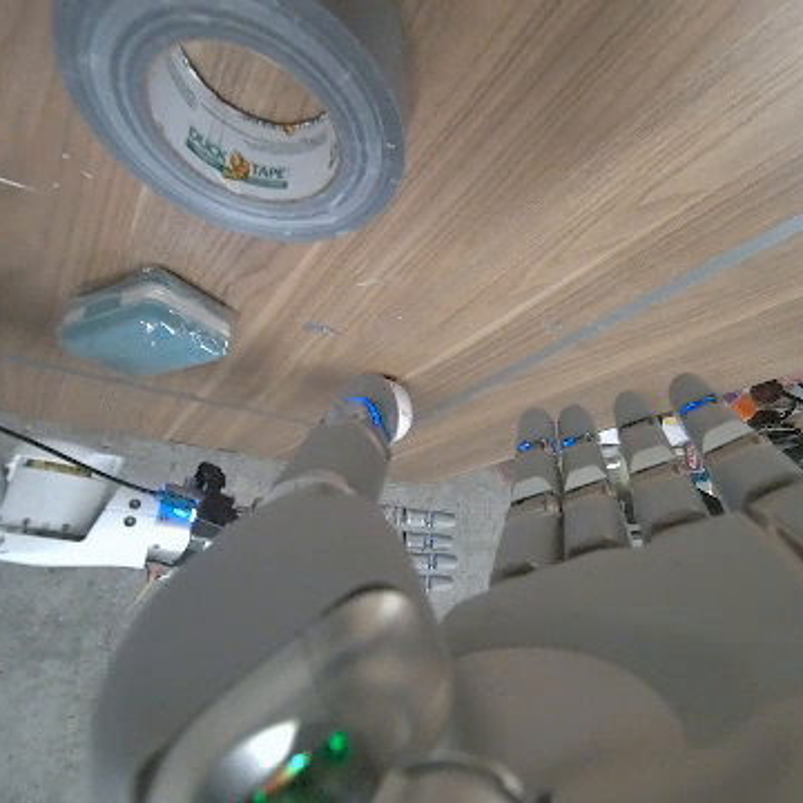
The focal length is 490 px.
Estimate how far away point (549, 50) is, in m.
0.236
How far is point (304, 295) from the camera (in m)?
0.423
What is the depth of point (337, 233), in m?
0.276
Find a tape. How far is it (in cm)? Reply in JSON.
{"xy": [286, 181], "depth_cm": 26.1}
